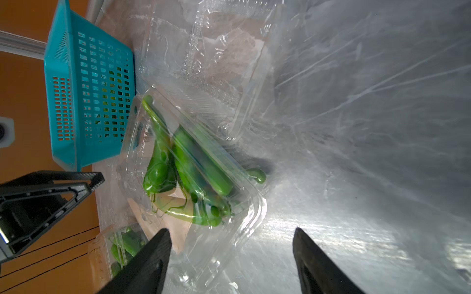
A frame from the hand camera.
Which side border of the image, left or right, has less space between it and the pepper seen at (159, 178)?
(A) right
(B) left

B

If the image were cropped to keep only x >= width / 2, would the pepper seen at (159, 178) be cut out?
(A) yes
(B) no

A

